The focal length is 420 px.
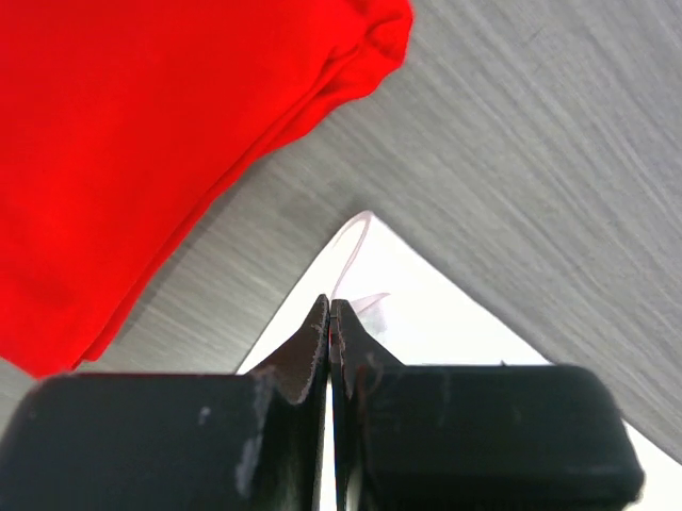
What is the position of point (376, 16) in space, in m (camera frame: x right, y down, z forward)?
(0.015, -0.104, 0.179)

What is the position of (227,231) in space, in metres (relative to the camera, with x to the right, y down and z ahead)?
(-0.054, -0.012, 0.196)

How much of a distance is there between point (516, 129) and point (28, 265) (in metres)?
0.228

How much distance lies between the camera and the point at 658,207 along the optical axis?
0.258 m

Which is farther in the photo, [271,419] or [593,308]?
[593,308]

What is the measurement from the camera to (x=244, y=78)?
152mm

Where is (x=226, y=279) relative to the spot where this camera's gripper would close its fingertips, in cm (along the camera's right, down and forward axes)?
(-5.2, -0.8, 5.1)

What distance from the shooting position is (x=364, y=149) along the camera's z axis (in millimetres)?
203

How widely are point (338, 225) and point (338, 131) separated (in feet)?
0.147

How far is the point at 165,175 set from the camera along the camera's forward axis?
151mm

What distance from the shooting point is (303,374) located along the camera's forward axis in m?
0.082

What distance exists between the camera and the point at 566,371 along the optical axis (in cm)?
3.6

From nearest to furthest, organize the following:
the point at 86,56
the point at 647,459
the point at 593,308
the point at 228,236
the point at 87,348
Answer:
the point at 86,56 → the point at 87,348 → the point at 228,236 → the point at 593,308 → the point at 647,459

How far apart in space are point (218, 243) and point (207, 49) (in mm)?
84

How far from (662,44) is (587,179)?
0.273ft

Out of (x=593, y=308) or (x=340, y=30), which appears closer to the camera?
(x=340, y=30)

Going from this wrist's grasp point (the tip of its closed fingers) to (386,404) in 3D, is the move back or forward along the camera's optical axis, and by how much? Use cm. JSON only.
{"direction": "back", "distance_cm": 11.6}

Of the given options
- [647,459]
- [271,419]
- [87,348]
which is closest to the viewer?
[271,419]

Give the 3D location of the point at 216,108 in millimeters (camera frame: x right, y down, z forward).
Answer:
(-45, -54, 151)

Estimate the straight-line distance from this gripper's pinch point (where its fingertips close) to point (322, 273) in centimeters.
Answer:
6.4

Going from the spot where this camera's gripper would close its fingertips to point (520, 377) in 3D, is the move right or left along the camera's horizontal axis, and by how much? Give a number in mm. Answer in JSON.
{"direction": "right", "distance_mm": 18}

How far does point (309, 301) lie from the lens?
21.3cm

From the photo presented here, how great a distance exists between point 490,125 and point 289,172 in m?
0.108

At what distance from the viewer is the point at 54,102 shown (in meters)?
0.138

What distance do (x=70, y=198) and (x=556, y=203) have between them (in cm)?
23.7

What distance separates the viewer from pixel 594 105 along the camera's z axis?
230 millimetres

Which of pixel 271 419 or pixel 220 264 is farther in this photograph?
pixel 220 264
